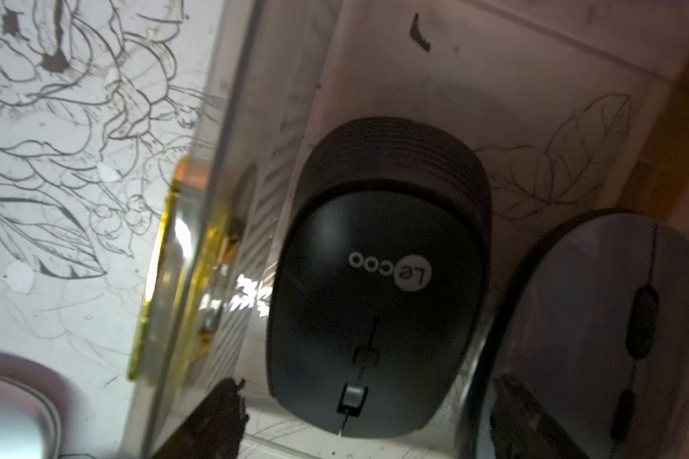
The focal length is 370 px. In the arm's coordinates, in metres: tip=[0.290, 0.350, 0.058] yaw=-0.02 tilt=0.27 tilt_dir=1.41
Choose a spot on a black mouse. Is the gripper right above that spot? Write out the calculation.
Black mouse: pixel (380, 283)
Going straight down, the gripper lands at: (367, 376)
Gap right in the image: about 0.002 m
Gap up in the image: about 0.027 m
Image right, in the arm's axes = (cos(yaw), sin(yaw)) = (cos(-0.02), sin(-0.02)) = (1.000, -0.020)
Image up, in the arm's axes = (-sin(yaw), cos(yaw)) = (0.020, 1.000)
Move = gap right * image right + gap up * image up = 0.002 * (1.000, -0.020) + 0.027 * (0.020, 1.000) = (0.003, 0.027) m
New position = tip + move = (0.290, 0.350) + (0.003, 0.027) = (0.293, 0.377) m
Distance to move = sqrt(0.003^2 + 0.027^2) = 0.027 m
Lined up (within 0.02 m)? 0.027 >= 0.02, so no
